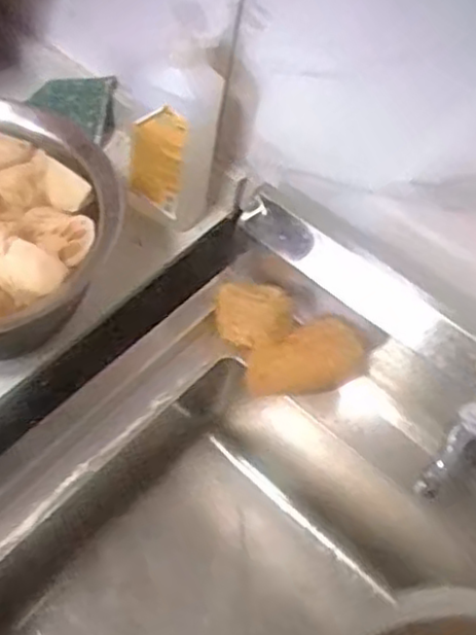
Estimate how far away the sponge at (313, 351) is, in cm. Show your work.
Opposite edges: (248, 391), (360, 335)
Physical size ≈ 13.3 cm
Size in the image = √((360 - 248)² + (391 - 335)²) = 125 px
Focal length ≈ 740 px
Depth = focal length · physical size / size in the image = 740 · 13.3 / 125 = 78.7 cm
